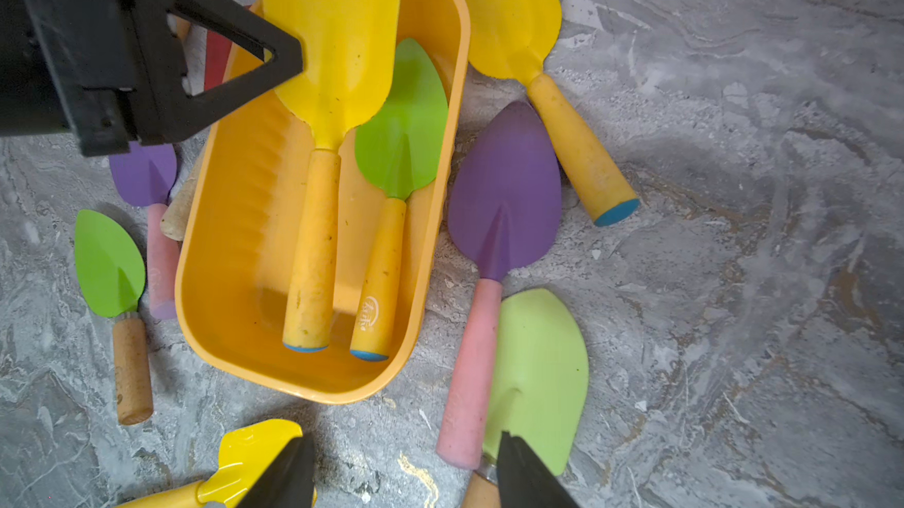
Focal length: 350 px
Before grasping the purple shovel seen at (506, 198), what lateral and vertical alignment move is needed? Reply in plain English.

To point right at the purple shovel seen at (506, 198), I need to shift 6.4 centimetres right and 1.6 centimetres up.

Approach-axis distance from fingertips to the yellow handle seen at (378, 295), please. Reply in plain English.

In the pointing direction, the distance still to close between the jaws and the yellow handle seen at (378, 295) is 12.4 centimetres.

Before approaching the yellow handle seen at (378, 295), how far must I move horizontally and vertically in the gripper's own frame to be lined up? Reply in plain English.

The sideways and vertical offset from the gripper's axis to the yellow handle seen at (378, 295) is 2.1 centimetres left and 3.0 centimetres down.

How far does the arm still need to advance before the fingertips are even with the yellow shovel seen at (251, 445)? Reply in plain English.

The fingertips would draw level with the yellow shovel seen at (251, 445) after a forward move of 10.7 centimetres.

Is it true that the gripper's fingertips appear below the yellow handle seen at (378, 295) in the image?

Yes.

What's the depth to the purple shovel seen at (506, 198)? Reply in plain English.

The estimated depth of the purple shovel seen at (506, 198) from the camera is 23.7 centimetres.

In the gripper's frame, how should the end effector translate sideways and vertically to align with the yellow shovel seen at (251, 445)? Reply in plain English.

To line the gripper up with the yellow shovel seen at (251, 445) in its own frame, it should move 11.7 centimetres left and 14.1 centimetres down.

